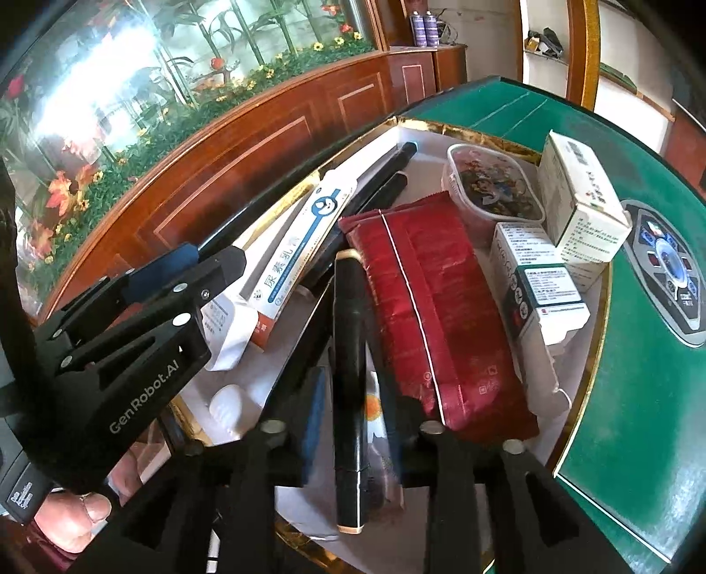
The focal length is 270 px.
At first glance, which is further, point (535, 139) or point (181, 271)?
point (535, 139)

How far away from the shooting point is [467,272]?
0.473 feet

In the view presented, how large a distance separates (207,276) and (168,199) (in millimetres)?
801

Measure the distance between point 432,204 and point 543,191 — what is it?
0.094 meters

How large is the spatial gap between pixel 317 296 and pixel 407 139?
20.3 cm

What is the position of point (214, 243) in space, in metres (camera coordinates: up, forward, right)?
(0.063, 0.252, -0.138)

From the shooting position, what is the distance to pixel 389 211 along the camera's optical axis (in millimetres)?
181

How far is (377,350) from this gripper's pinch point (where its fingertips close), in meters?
0.020

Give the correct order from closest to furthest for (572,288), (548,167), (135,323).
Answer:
1. (135,323)
2. (572,288)
3. (548,167)

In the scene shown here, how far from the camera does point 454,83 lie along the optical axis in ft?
3.449

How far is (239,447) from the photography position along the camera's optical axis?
0.228 ft

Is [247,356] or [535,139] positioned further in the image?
[535,139]

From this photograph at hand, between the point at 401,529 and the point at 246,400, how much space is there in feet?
0.372

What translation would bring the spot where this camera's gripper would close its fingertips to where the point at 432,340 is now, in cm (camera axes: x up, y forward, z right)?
(1.9, 0.2, 4.1)

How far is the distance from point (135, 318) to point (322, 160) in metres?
0.269

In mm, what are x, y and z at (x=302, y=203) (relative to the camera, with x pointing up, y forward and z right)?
(80, 204, -37)

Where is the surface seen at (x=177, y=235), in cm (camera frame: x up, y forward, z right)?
(23.1, 75.2, -56.6)

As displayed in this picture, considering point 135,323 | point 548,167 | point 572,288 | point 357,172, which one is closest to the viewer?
point 135,323

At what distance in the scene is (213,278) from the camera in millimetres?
115

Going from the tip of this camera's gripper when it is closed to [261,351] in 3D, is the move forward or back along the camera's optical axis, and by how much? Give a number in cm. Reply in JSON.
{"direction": "forward", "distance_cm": 4.3}

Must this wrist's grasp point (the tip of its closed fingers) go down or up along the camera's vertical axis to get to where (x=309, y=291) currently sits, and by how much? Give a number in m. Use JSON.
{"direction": "up", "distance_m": 0.045}

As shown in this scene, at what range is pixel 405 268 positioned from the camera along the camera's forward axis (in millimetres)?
154

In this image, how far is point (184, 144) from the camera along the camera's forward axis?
23.86 inches

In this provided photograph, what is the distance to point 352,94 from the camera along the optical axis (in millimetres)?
904

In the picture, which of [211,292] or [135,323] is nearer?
[135,323]

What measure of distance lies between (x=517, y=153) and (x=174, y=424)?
33.5cm

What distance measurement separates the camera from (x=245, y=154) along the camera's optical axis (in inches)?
30.46
